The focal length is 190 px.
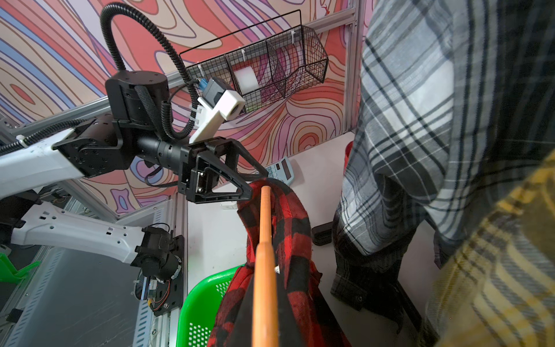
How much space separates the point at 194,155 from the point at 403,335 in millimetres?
467

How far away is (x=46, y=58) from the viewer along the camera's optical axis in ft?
1.517

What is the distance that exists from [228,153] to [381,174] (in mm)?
243

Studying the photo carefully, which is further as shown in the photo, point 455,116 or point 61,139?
point 61,139

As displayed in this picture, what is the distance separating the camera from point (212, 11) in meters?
0.509

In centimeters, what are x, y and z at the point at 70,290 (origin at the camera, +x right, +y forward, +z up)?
(-59.4, 58.0, -32.8)

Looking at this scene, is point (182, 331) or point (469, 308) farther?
point (469, 308)

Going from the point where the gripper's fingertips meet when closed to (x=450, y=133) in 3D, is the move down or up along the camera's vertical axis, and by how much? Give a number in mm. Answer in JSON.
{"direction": "up", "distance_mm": 74}

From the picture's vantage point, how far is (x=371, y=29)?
0.447ft

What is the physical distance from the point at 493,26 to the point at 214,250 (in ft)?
1.998

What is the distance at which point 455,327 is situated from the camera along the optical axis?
0.384 ft

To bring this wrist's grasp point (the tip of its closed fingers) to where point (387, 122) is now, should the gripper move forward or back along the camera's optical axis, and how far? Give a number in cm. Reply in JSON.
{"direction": "forward", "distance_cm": 3.9}

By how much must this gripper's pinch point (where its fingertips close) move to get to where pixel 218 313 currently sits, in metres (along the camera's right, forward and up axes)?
(-0.031, 0.024, -0.029)

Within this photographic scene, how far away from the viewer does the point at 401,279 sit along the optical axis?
1.361ft

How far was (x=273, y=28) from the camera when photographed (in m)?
0.569

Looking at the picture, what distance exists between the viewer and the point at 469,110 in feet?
0.363

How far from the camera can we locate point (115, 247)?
42.3 cm

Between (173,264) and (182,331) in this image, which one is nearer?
(182,331)

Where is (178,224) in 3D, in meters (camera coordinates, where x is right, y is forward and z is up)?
(-0.307, 0.667, -0.163)

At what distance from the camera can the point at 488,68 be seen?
0.101 m

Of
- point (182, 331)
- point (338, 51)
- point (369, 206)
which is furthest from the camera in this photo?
point (338, 51)

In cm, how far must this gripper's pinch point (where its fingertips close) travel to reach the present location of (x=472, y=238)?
11.3

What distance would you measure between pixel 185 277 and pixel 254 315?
56.8 cm

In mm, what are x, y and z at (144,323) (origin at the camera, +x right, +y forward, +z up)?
(-299, 470, -339)

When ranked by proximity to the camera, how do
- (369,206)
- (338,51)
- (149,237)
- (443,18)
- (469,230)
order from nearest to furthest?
(443,18) → (469,230) → (369,206) → (149,237) → (338,51)

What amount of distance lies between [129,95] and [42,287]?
0.776 m

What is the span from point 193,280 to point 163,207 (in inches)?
13.10
